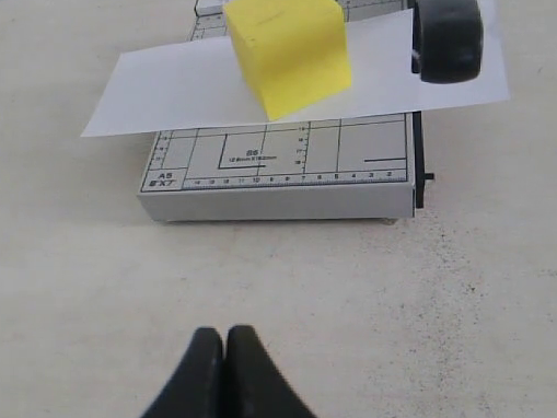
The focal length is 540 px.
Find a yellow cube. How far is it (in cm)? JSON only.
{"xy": [286, 25], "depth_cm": 33.2}
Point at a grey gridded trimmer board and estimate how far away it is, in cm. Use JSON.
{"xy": [332, 167], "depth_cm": 33.2}
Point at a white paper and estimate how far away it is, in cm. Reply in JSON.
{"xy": [178, 85], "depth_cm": 42.5}
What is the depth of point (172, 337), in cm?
33.5
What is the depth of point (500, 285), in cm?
29.9
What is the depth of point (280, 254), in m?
0.351
